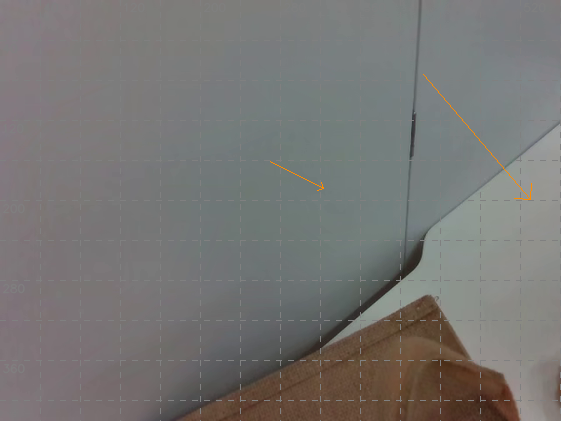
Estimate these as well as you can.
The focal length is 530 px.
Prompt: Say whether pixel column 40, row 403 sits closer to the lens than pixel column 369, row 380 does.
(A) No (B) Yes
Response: (B)

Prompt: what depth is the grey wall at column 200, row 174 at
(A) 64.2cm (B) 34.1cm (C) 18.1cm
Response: (B)

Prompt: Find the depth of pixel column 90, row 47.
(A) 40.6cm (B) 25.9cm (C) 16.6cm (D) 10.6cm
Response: (B)

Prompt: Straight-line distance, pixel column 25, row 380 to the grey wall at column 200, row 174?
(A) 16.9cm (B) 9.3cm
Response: (A)

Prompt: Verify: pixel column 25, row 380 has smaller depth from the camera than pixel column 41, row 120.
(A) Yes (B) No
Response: (B)

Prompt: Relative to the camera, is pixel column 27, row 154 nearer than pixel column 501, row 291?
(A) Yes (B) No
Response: (A)

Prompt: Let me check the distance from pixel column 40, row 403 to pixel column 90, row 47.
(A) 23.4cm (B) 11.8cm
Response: (A)

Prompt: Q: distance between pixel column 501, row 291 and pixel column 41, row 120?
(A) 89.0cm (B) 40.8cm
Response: (B)

